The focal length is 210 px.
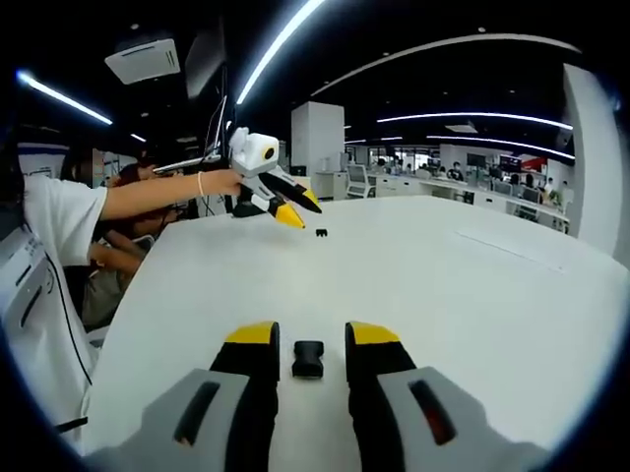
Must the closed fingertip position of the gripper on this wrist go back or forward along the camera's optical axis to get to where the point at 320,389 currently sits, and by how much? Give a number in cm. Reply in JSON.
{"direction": "back", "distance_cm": 2.6}

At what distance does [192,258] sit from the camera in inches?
11.19

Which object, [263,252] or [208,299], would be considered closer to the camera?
[208,299]

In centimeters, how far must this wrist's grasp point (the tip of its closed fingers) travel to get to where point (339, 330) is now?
3.6

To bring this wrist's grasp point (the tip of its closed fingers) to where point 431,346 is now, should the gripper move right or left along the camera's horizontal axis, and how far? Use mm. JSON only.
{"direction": "right", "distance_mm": 79}

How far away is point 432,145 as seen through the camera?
494.9 cm

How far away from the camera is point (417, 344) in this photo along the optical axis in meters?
0.130

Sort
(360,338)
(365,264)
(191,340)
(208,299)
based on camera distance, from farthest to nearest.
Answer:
(365,264), (208,299), (191,340), (360,338)

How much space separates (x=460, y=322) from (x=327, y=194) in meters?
4.721

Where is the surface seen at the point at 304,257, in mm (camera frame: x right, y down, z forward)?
(-14, 32, 292)

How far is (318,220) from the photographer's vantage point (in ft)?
1.560

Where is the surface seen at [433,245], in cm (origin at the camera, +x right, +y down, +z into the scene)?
(20.8, 1.9, 32.0)

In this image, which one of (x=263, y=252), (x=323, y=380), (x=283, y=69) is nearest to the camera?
(x=323, y=380)

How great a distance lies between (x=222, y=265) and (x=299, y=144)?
5.318 metres

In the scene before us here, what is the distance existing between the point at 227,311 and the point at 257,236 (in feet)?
0.706

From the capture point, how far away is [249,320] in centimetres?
16.6

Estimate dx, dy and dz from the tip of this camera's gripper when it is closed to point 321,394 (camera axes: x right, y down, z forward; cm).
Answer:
(-0.7, 4.2, -3.0)

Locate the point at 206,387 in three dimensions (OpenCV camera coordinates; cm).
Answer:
(-3.7, 5.3, 4.9)

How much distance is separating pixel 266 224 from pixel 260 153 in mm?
174

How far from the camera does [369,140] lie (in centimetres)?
536.6

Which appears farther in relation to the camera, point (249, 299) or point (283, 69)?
point (283, 69)

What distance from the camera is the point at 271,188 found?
0.390 m

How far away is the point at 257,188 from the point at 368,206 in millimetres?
405

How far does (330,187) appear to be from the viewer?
4670mm

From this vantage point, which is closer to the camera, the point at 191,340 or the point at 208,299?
the point at 191,340

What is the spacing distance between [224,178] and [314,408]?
393 mm

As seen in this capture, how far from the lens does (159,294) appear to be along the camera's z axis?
0.186 metres
